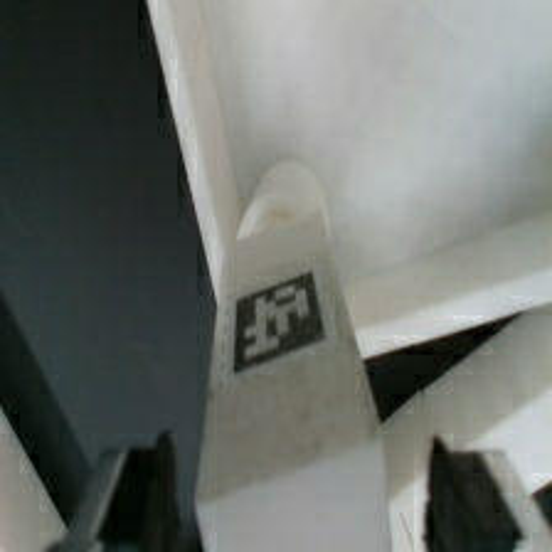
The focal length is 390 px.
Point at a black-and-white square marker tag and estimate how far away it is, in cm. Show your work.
Pixel: (277, 321)
Edges: (237, 336), (316, 306)
Size in pixels = √((316 − 237)² + (336 − 306)²) = 85 px
Actual size ≈ 2.0 cm
Depth = focal length × actual size ÷ size in pixels = 390 × 2.0 ÷ 85 = 9.2 cm
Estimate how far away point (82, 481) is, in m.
0.227
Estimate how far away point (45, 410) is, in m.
0.219
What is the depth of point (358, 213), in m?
0.158
